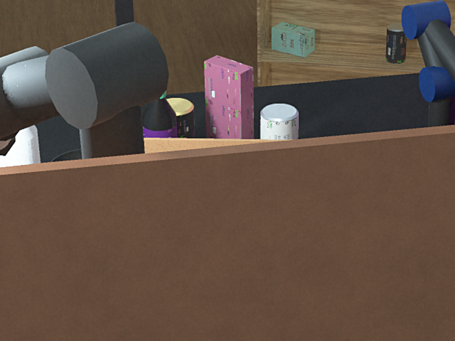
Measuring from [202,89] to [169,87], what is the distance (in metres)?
0.125

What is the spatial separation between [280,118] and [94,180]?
97.4 cm

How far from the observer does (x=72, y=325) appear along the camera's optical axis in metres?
1.631

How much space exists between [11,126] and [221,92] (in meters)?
0.797

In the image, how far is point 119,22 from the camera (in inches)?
140.58

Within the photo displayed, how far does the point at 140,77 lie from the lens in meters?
1.615

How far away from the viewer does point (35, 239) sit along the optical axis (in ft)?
5.125

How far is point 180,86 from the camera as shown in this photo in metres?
4.872

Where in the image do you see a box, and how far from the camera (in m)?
(229, 99), 2.524 m

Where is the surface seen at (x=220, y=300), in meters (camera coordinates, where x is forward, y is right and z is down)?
(1.650, -0.010, 0.167)

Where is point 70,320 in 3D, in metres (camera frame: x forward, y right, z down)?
(1.627, -0.198, 0.189)

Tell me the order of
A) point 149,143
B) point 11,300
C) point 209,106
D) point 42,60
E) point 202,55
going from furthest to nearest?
point 202,55, point 209,106, point 149,143, point 42,60, point 11,300

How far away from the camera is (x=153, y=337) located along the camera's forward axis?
65.39 inches

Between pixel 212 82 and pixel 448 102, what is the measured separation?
461 millimetres

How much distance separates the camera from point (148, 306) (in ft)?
5.368

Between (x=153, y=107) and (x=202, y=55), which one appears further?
(x=202, y=55)

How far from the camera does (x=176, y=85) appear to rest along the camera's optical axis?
487.8 cm

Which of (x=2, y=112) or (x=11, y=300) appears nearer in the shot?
(x=11, y=300)
